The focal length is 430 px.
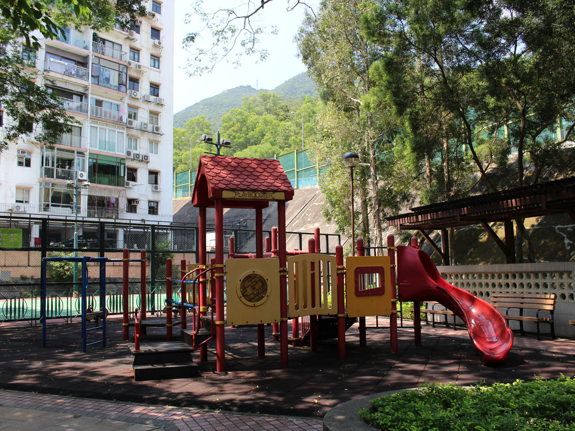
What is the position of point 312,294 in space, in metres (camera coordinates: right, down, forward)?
(0.42, 1.32, 7.20)

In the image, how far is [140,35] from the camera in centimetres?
3538

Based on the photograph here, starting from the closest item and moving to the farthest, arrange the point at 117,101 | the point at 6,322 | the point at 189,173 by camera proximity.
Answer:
1. the point at 6,322
2. the point at 117,101
3. the point at 189,173

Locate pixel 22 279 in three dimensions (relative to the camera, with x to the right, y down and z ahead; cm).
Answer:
(-1230, 297, 1989)

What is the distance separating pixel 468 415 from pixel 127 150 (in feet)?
112

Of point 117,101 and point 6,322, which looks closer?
point 6,322

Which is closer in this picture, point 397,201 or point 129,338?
point 129,338

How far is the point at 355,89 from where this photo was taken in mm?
22036

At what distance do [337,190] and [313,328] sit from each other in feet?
48.9

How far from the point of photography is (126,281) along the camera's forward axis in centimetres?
928

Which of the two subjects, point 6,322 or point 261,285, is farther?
point 6,322

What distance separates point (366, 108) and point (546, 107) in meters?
7.68

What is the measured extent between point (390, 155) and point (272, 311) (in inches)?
636

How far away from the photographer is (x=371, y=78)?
16860mm

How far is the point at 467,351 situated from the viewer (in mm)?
7736

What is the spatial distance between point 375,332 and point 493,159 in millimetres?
13010

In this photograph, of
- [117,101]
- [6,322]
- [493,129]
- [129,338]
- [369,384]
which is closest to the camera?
[369,384]

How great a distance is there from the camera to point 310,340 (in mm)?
8173

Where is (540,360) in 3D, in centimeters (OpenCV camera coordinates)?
(395, 227, 684)

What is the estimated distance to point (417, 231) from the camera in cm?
1966

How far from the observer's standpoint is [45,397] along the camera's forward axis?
5.24 m

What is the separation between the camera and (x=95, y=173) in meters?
32.0

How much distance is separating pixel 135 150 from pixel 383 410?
34777mm
